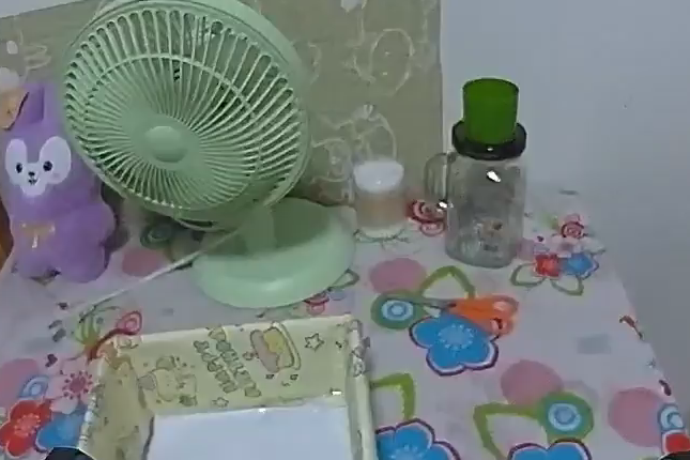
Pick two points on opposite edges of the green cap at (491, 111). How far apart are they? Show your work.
Actual size ≈ 6.3 cm
Edges: (491, 77), (491, 144)
Apparent size = 144 − 77 = 67 px
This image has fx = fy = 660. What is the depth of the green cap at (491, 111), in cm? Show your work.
Distance = focal length × actual size ÷ apparent size = 660 × 6.3 ÷ 67 = 62.1 cm
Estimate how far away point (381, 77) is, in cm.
69.4
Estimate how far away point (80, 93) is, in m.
0.479
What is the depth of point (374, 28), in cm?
66.0
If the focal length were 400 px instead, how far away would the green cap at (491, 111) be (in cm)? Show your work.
Distance = focal length × actual size ÷ apparent size = 400 × 6.3 ÷ 67 = 37.6 cm
